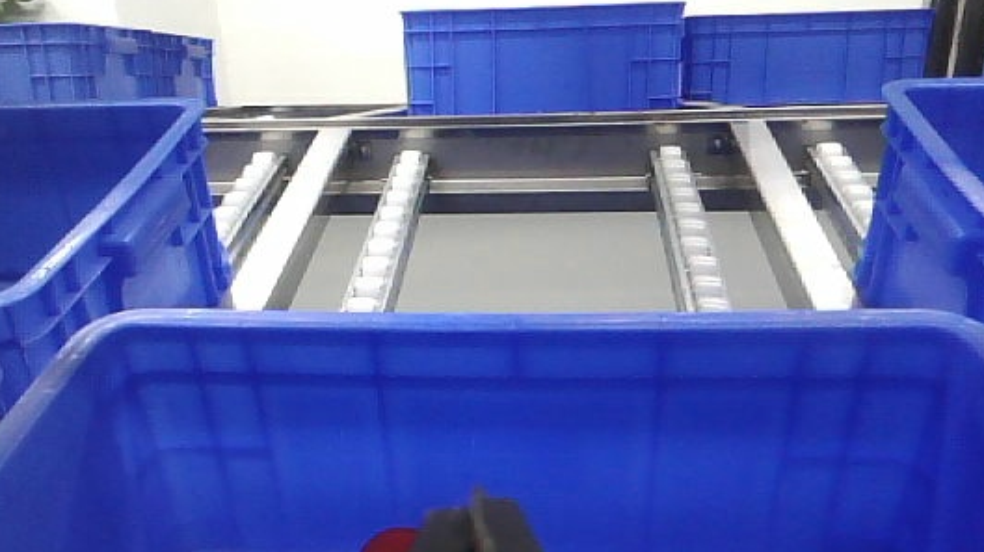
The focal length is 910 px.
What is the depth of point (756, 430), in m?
0.44
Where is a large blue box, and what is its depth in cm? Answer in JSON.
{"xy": [962, 233], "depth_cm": 51.5}
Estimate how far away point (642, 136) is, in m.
0.99
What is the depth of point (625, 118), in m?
1.00
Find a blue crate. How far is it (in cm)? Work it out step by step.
Location: (585, 56)
Edges: (406, 64), (679, 55)
Span in pixels = sqrt((679 - 406)^2 + (64 - 55)^2) = 273 px
Actual span: about 38.0 cm
Distance = focal length * actual span / span in pixels = 910 * 38.0 / 273 = 126.7 cm
